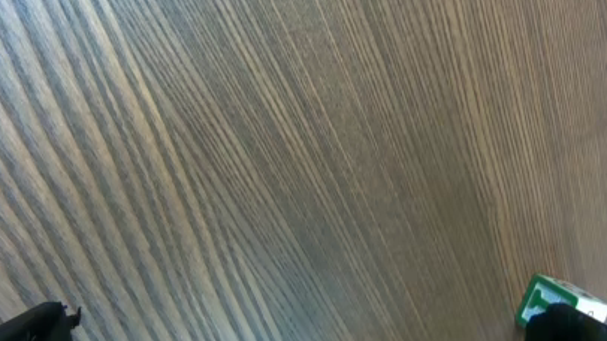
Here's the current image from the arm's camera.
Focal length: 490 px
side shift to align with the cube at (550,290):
Right: 0.133 m.
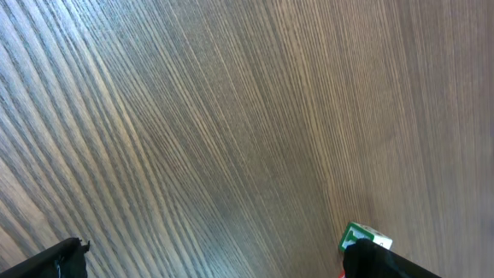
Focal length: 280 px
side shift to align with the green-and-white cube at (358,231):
Right: 0.133 m.
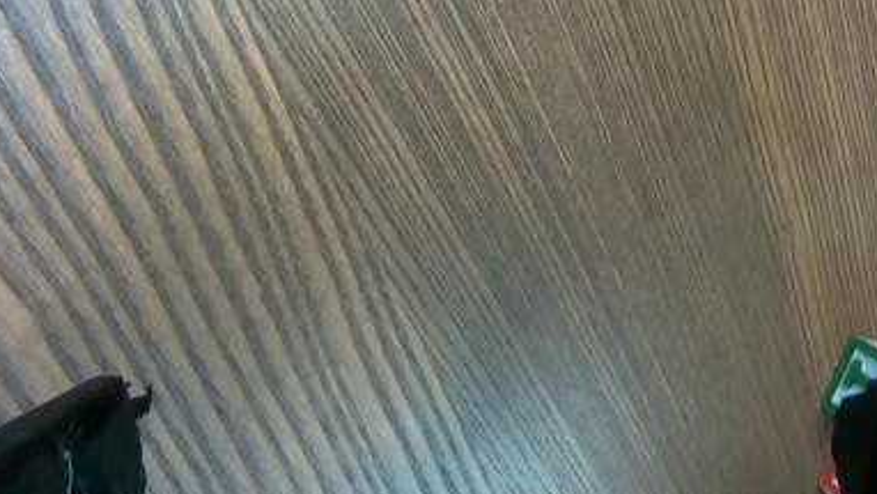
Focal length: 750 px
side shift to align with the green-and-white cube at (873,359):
Right: 0.133 m.
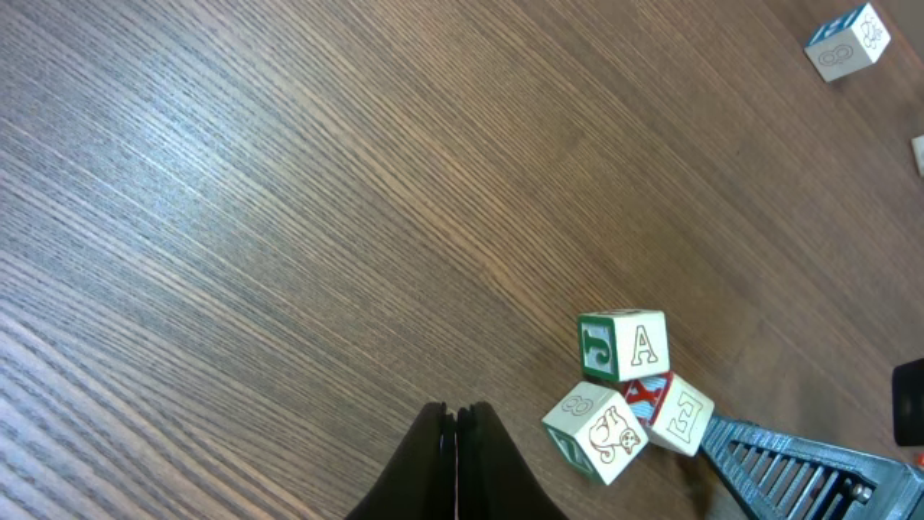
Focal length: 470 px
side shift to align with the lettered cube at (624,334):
Right: 0.075 m.
